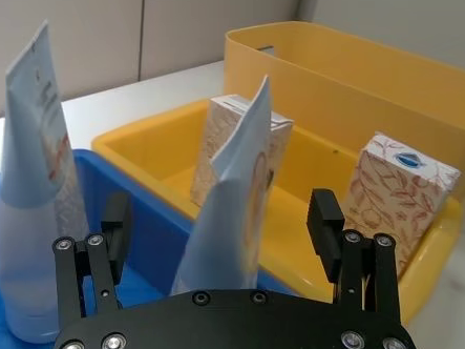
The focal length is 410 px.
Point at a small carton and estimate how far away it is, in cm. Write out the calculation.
Location: (399, 186)
Endpoints: (352, 177), (429, 223)
Size in pixels = √((429 − 352)² + (223 − 177)²) = 90 px
Real size ≈ 6.2 cm
Distance = focal length × real size / size in pixels = 410 × 6.2 / 90 = 28.2 cm
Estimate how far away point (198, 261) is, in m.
0.15
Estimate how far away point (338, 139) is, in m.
0.39
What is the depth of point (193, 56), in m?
0.72
